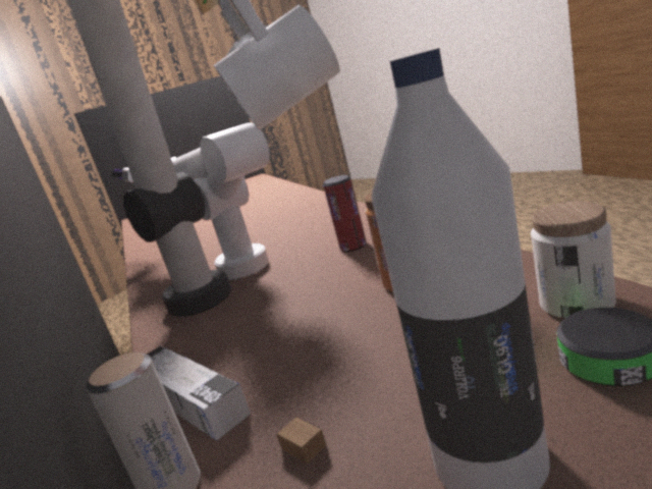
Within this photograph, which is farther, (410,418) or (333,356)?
(333,356)

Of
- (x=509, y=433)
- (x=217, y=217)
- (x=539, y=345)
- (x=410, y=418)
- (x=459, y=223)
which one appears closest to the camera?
(x=459, y=223)

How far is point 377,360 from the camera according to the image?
0.559 metres

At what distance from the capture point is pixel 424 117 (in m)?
0.284

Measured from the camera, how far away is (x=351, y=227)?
2.908 ft

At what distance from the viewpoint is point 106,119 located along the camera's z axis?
1742 millimetres

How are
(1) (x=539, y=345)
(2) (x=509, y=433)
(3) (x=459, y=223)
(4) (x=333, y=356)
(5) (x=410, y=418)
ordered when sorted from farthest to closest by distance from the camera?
1. (4) (x=333, y=356)
2. (1) (x=539, y=345)
3. (5) (x=410, y=418)
4. (2) (x=509, y=433)
5. (3) (x=459, y=223)

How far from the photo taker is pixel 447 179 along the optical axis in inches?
10.90

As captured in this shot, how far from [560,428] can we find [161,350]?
465 mm

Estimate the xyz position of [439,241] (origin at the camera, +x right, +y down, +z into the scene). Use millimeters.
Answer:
(66, -1, 286)

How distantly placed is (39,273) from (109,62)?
2.445 ft

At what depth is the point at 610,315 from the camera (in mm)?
467

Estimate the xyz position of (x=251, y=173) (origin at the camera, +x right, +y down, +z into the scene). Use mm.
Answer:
(-303, -287, 1984)

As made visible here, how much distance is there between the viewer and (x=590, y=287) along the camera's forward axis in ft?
1.671

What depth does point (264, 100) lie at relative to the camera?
0.488m

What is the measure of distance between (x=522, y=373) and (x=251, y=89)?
1.145ft

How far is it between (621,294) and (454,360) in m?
0.350

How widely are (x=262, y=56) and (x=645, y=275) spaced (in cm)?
171.1

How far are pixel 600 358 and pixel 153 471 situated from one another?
391 mm

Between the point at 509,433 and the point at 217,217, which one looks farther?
the point at 217,217

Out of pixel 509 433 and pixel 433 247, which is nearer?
pixel 433 247

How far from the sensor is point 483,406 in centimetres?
32.2

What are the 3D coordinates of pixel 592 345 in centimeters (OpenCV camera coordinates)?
(23.5, 8.9, 43.2)
